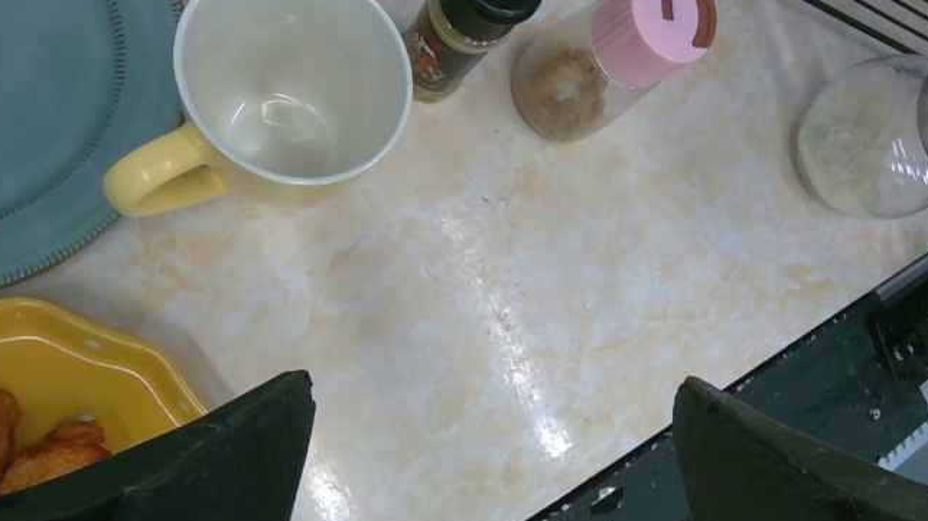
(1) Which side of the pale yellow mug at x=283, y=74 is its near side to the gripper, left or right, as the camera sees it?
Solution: right
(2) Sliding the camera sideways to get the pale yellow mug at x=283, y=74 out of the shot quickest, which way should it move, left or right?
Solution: right
